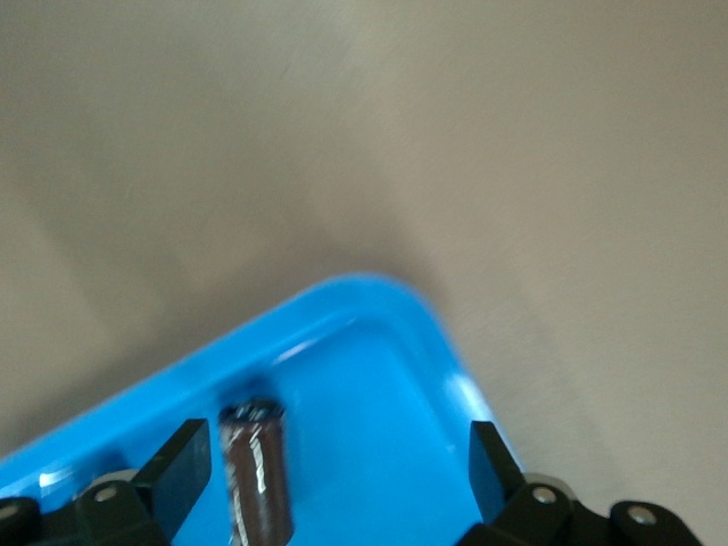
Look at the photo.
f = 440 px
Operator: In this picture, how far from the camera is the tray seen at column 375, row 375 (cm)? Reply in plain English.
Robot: In this image, the depth of the tray seen at column 375, row 375 is roughly 20.9 centimetres.
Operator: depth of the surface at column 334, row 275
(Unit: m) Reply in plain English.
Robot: Seen from the camera, the surface at column 334, row 275 lies at a depth of 0.205 metres.
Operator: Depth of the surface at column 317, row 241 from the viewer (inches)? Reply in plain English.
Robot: From the lens, the surface at column 317, row 241 is about 8.0 inches away.
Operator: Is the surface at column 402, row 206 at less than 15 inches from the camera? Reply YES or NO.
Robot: YES
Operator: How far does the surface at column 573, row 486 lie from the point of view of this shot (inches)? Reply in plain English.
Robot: The estimated depth of the surface at column 573, row 486 from the camera is 8.5 inches.
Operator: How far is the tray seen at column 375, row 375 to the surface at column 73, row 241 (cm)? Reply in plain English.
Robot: The distance from the tray seen at column 375, row 375 to the surface at column 73, row 241 is 15.7 centimetres.
